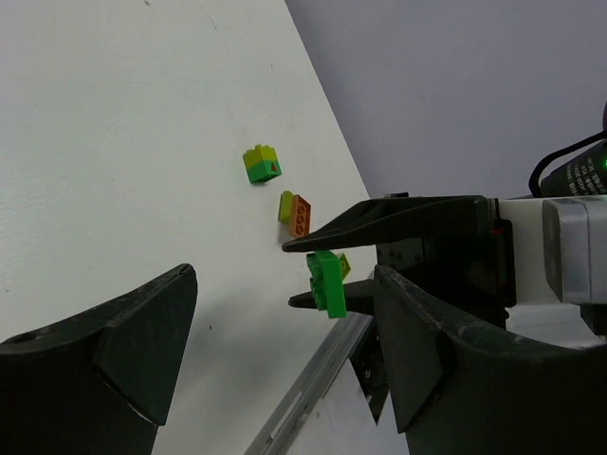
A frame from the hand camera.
Please compare the spot at (59, 31) and the spot at (490, 318) and say which is nearer to the camera. Reply in plain English.
=> It's the spot at (490, 318).
Please compare the spot at (254, 352) and the spot at (17, 325) and say which is nearer to the camera. Reply in plain English.
=> It's the spot at (17, 325).
Please compare the spot at (185, 331) and the spot at (40, 363) and say which is nearer to the camera. Reply in plain English.
=> It's the spot at (40, 363).
Estimate the distance between the camera and the spot at (161, 58). Reply in plain English.
=> Maybe 42cm.
Kindly provide the distance between the spot at (161, 58) and the spot at (185, 331). Reply in plain English.
=> Around 39cm.
